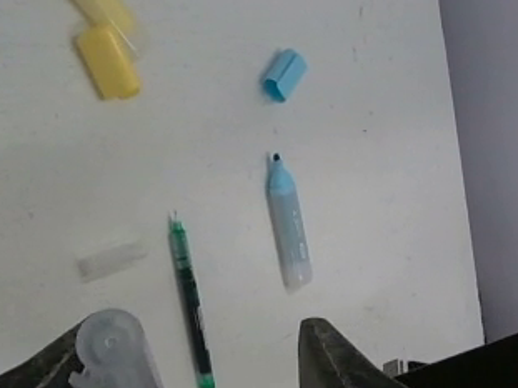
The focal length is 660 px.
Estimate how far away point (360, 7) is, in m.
0.597
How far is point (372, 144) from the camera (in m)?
0.605
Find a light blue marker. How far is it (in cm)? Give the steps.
Pixel: (285, 212)
Edges: (273, 153), (300, 287)
Size in the image = √((300 − 273)² + (287 − 153)²) = 137 px
Physical size ≈ 10.5 cm
Depth = focal length × physical size ÷ size in the image = 660 × 10.5 ÷ 137 = 50.6 cm
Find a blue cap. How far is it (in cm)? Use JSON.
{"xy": [285, 70], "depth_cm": 49.3}
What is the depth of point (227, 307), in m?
0.465
